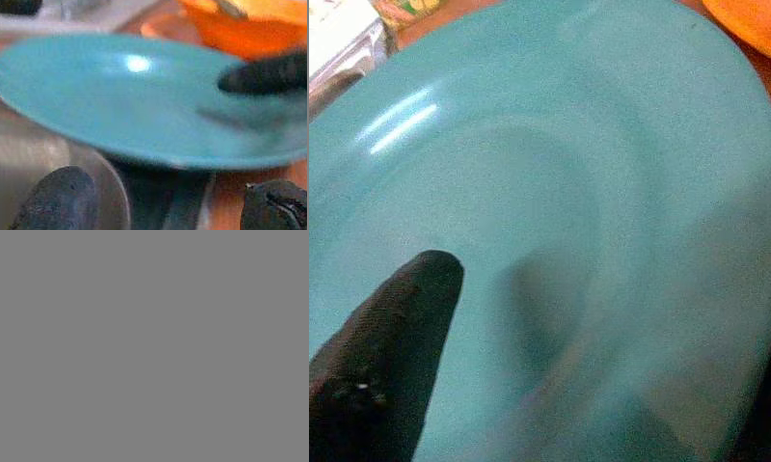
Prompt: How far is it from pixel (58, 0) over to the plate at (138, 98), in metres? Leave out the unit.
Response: 0.292

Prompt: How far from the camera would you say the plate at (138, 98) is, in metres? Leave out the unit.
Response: 0.340

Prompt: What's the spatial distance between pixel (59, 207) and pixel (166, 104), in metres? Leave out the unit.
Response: 0.267

